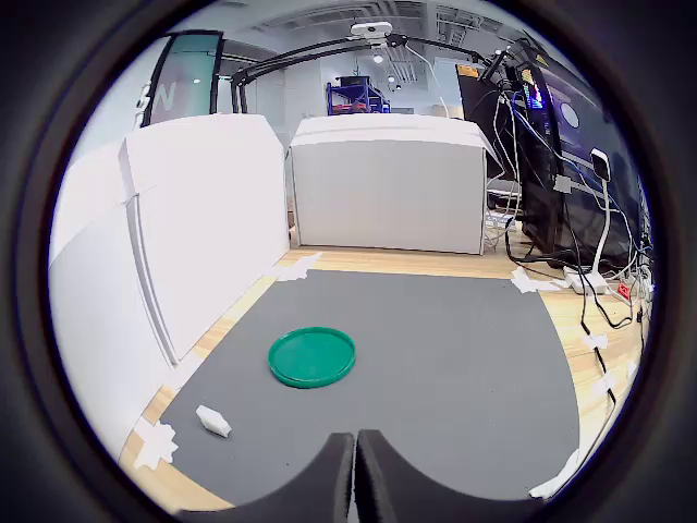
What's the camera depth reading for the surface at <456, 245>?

I'd estimate 49.3 cm.

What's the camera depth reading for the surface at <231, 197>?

I'd estimate 36.9 cm.

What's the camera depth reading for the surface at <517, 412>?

I'd estimate 18.5 cm.

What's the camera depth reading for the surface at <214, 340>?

I'd estimate 31.7 cm.

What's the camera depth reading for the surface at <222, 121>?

I'd estimate 33.7 cm.

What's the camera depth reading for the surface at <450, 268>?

I'd estimate 44.8 cm.

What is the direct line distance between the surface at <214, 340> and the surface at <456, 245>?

Looks like 39.9 cm.

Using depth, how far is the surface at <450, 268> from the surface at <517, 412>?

29.0 cm

